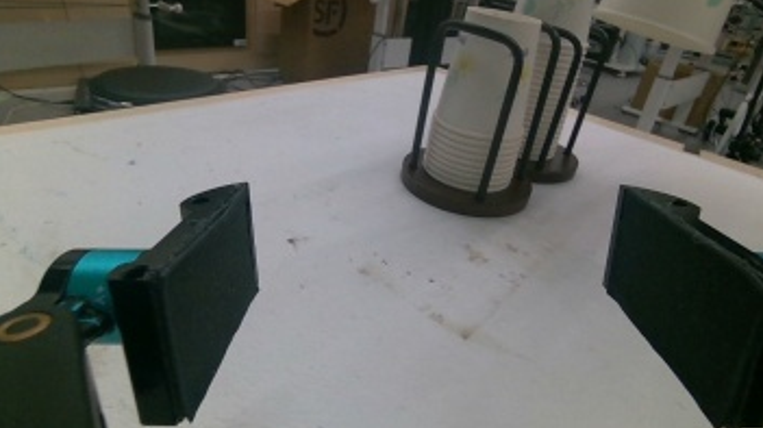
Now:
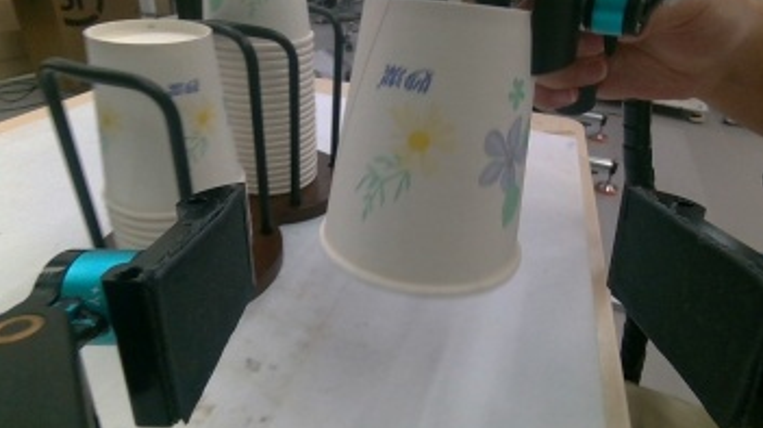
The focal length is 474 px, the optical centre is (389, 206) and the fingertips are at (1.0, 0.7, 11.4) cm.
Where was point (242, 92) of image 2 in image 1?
[538, 77]
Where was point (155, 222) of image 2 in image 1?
[476, 140]
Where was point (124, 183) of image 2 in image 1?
[460, 109]
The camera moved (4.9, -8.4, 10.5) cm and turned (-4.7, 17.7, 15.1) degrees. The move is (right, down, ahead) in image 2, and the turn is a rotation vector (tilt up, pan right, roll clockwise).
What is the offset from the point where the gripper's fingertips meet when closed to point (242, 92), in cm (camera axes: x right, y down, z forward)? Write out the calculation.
In image 1: (538, 77)
Lens distortion: small
Corrected for the turn = (538, 77) rotated by (4.7, -17.7, -15.1) degrees = (347, 25)
Shift in x = 347 - 242 = 105 px
Pixels from centre = 347 - 389 = -42 px
Depth = (focal length * move right - pixels from centre * move ahead) / shift = (474 * 4.9 - (-42) * 10.5) / 105 = (2322.6 - (-441)) / 105 = 2763.6 / 105 = 26.3 cm
Right of the camera = (x - centre x) * depth / focal length = (242 - 389) * 26.3 / 474 = -8.2 cm
Down from the camera = (y - centre y) * depth / focal length = (92 - 206) * 26.3 / 474 = -6.3 cm
From the fingertips = (right, down, depth) - fingertips = (-8.2, -6.3, 26.3) - (1.0, 0.7, 11.4) = (-9.2, -7.0, 14.9) cm
Between the fingers? no
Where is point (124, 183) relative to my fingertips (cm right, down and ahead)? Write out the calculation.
In image 1: (460, 109)
Lens distortion: small
Corrected for the turn = (460, 109) rotated by (4.7, -17.7, -15.1) degrees = (280, 71)
Shift in x = 280 - 124 = 156 px
Pixels from centre = 280 - 389 = -109 px
Depth = (focal length * move right - pixels from centre * move ahead) / shift = (474 * 4.9 - (-109) * 10.5) / 156 = (2322.6 - (-1144.5)) / 156 = 3467.1 / 156 = 22.2 cm
Right of the camera = (x - centre x) * depth / focal length = (124 - 389) * 22.2 / 474 = -12.4 cm
Down from the camera = (y - centre y) * depth / focal length = (183 - 206) * 22.2 / 474 = -1.1 cm
From the fingertips = (right, down, depth) - fingertips = (-12.4, -1.1, 22.2) - (1.0, 0.7, 11.4) = (-13.4, -1.8, 10.8) cm
Between the fingers? no
